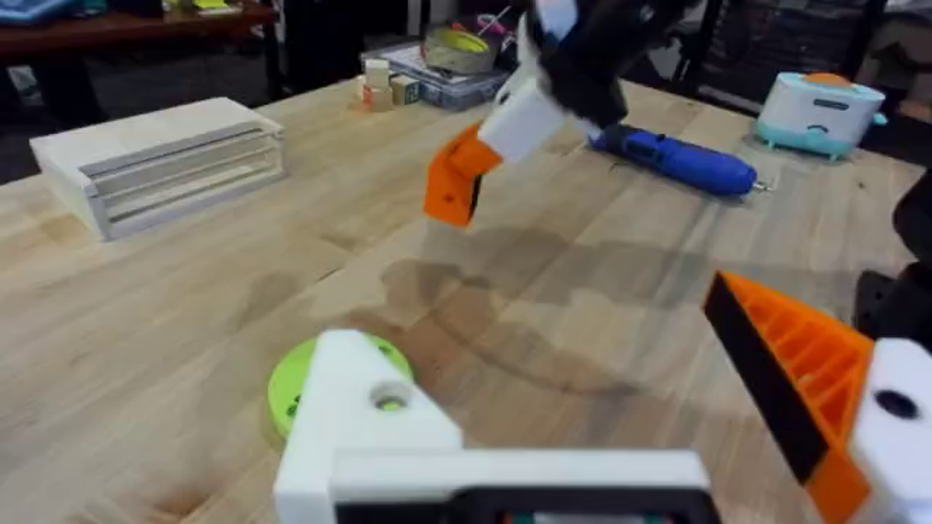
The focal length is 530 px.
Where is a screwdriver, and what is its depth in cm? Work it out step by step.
Location: (679, 157)
Edge pixels: (600, 134), (753, 185)
Apparent size = √((753 − 600)² + (185 − 134)²) = 161 px
Physical size ≈ 18.8 cm
Depth = focal length × physical size / apparent size = 530 × 18.8 / 161 = 61.9 cm
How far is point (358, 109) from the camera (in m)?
0.718
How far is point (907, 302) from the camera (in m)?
0.399
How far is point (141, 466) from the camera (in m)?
0.293
